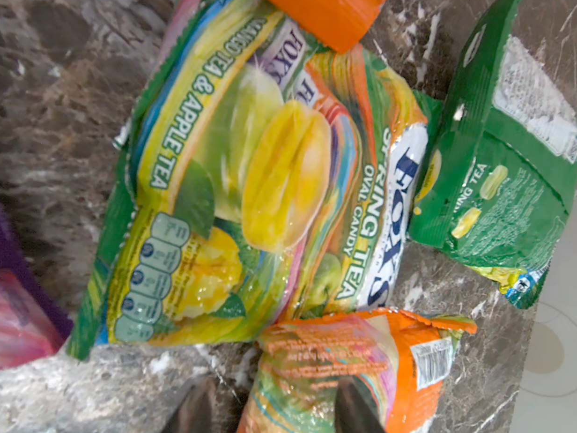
Comparing the green packet @ [505, 160] with the yellow-green packet @ [237, 185], the object closer to the gripper's fingertips is the yellow-green packet.
Which way the orange packet @ [309, 404] moves to reach the green packet @ [505, 160], left or right in the image: right.
toward the green packet @ [505, 160], the camera-relative depth direction for the orange packet @ [309, 404]: farther
the on-screen vertical direction for getting the yellow-green packet @ [237, 185] to the orange packet @ [309, 404] is down
